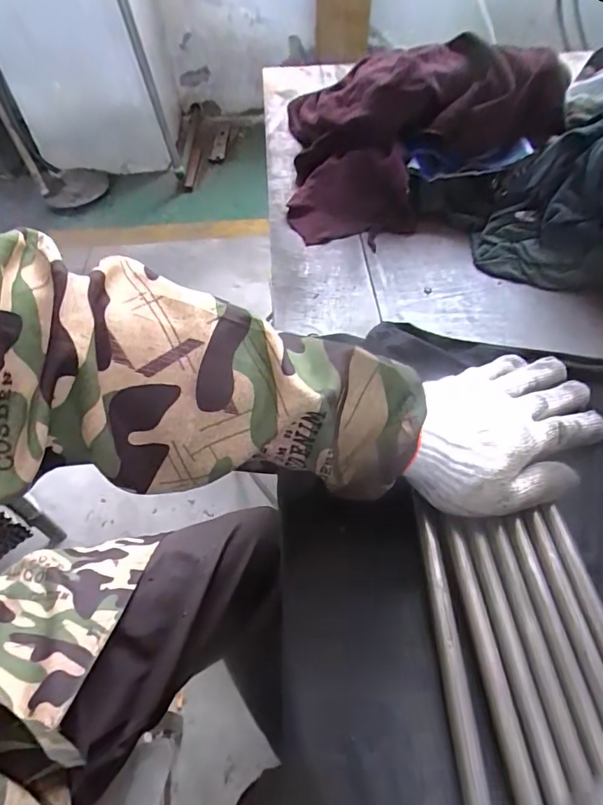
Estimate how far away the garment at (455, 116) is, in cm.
56.5
